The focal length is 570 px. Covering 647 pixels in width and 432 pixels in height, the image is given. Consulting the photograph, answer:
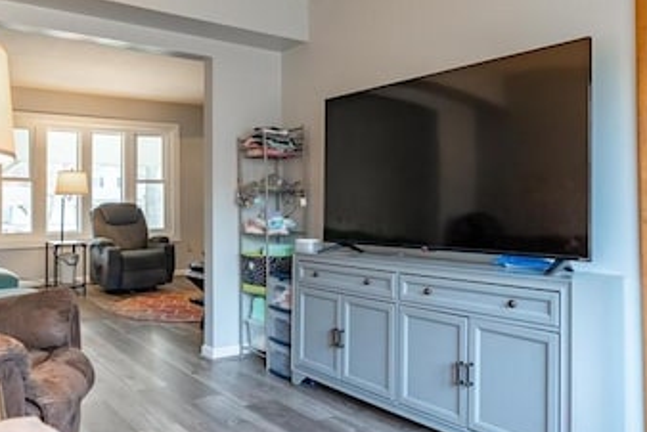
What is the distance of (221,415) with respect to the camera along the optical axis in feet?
9.44

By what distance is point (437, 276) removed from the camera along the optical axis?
2.62m

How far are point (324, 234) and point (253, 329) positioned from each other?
1.01 metres

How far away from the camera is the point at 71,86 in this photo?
21.1ft

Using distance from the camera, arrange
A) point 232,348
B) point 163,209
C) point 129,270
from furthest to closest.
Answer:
point 163,209
point 129,270
point 232,348

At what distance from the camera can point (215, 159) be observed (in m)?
3.92

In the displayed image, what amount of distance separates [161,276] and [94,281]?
2.94 ft

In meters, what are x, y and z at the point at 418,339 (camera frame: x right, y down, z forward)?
(0.41, 0.56, 2.71)

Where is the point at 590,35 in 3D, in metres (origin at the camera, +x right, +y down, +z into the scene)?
(1.09, -0.76, 2.50)

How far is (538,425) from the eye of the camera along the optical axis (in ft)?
7.50

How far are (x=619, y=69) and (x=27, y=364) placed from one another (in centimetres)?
239

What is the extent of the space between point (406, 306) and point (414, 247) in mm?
341

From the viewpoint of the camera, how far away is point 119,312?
207 inches

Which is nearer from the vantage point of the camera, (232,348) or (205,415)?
(205,415)

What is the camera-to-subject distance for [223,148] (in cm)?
394

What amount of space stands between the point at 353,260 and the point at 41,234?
16.8ft

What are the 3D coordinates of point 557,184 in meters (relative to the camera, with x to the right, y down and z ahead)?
(0.91, -0.13, 2.39)

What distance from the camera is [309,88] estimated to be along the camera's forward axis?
401 centimetres

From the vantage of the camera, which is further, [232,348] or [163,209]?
[163,209]

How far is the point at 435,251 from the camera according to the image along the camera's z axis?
2954 millimetres

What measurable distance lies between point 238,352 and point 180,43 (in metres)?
2.18

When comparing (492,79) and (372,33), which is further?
(372,33)

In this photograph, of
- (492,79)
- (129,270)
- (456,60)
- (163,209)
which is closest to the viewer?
(492,79)
